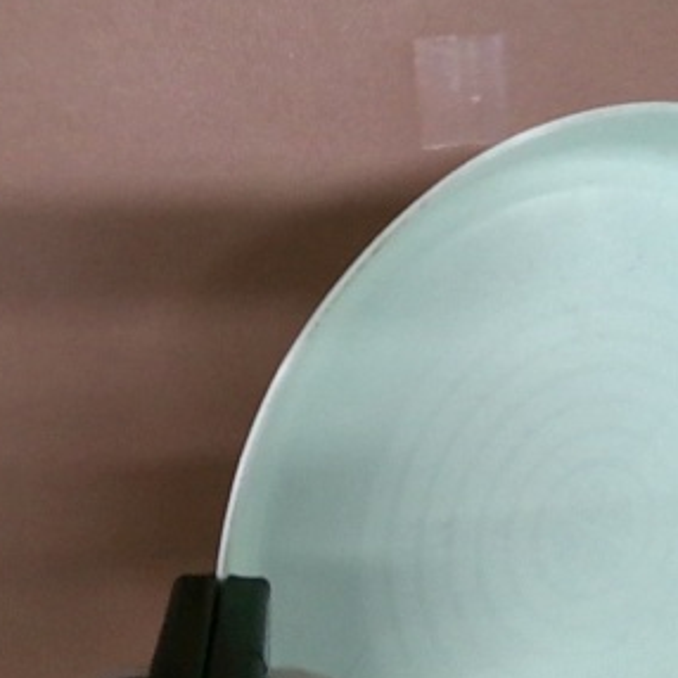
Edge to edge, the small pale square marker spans 2.4 cm.
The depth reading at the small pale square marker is 24.5 cm.
